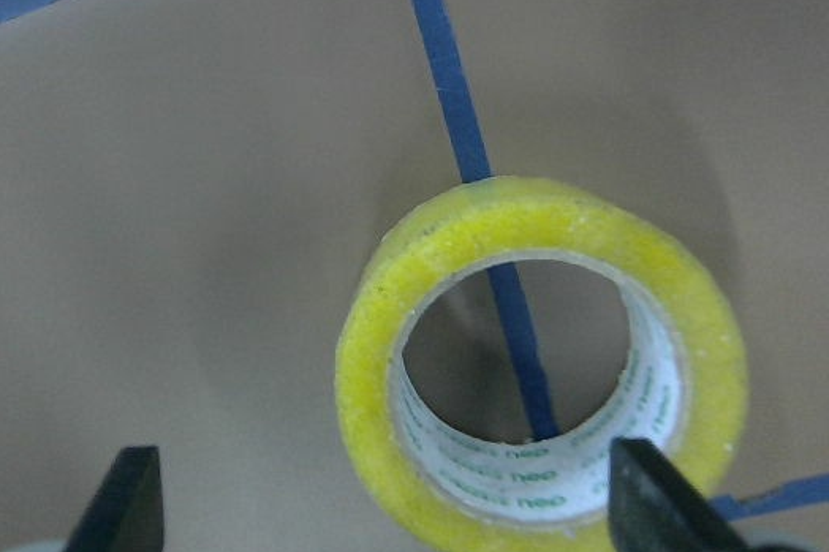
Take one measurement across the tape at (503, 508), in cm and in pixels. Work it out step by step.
True size ≈ 11.1 cm
Edges: (357, 294), (721, 476)
Size in pixels = sqrt((721 - 357)^2 + (476 - 294)^2) = 407 px
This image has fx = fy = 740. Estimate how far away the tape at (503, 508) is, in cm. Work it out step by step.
Distance from the camera = focal length * true size / size in pixels = 740 * 11.1 / 407 = 20.2 cm
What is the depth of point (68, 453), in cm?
27.9
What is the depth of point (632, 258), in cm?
19.6
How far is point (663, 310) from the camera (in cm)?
19.8
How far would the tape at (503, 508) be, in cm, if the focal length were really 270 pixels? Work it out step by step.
Distance from the camera = focal length * true size / size in pixels = 270 * 11.1 / 407 = 7.4 cm
